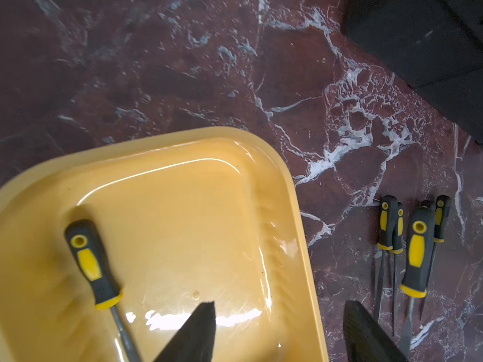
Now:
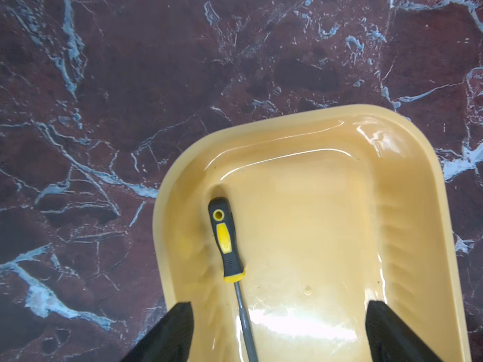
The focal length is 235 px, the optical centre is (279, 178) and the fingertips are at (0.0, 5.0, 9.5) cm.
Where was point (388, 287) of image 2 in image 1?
[270, 275]
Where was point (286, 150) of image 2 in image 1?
[160, 163]
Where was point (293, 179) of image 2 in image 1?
[171, 190]
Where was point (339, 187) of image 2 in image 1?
[222, 192]
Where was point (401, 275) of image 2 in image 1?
[278, 264]
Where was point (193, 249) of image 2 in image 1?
[49, 282]
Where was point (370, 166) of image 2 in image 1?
[248, 172]
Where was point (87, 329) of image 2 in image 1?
out of view
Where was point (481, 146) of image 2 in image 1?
[337, 148]
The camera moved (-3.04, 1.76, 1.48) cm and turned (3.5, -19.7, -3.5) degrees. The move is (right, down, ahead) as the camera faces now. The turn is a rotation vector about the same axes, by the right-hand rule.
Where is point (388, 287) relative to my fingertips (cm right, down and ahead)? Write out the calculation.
Same point in image 1: (270, 275)
Lens distortion: small
Corrected for the turn = (270, 275) rotated by (-3.5, 19.7, 3.5) degrees = (347, 299)
Disparity in x = 347 - 388 = -41 px
Pixels from centre = 347 - 279 = 68 px
Depth = (focal length * move right - pixels from centre * move ahead) / disparity = (235 * (-3.04) - 68 * 1.48) / (-41) = (-714.4 - 100.64) / (-41) = -815.04 / (-41) = 19.9 cm
Right of the camera ~ 9.3 cm
Down from the camera ~ 8.7 cm
From the fingertips = (right, down, depth) - fingertips = (9.3, 8.7, 19.9) - (0.0, 5.0, 9.5) = (9.3, 3.7, 10.4) cm
Between the fingers? no
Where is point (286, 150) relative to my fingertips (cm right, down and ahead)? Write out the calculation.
Same point in image 1: (160, 163)
Lens distortion: small
Corrected for the turn = (160, 163) rotated by (-3.5, 19.7, 3.5) degrees = (250, 174)
Disparity in x = 250 - 286 = -36 px
Pixels from centre = 250 - 279 = -29 px
Depth = (focal length * move right - pixels from centre * move ahead) / disparity = (235 * (-3.04) - (-29) * 1.48) / (-36) = (-714.4 - (-42.92)) / (-36) = -671.48 / (-36) = 18.7 cm
Right of the camera = (x - centre x) * depth / focal length = (286 - 279) * 18.7 / 235 = 0.6 cm
Down from the camera = (y - centre y) * depth / focal length = (150 - 178) * 18.7 / 235 = -2.2 cm
From the fingertips = (right, down, depth) - fingertips = (0.6, -2.2, 18.7) - (0.0, 5.0, 9.5) = (0.6, -7.2, 9.2) cm
Between the fingers? no
